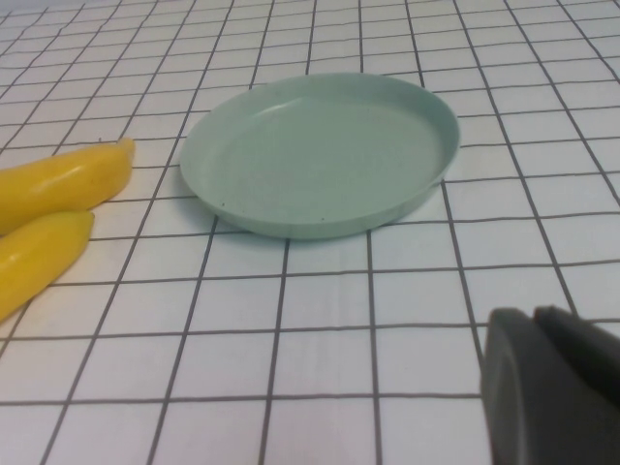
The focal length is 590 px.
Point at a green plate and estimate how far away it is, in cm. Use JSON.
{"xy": [321, 156], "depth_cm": 42.3}
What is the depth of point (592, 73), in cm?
49.1
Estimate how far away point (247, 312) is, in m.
0.317
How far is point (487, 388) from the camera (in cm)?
11.5
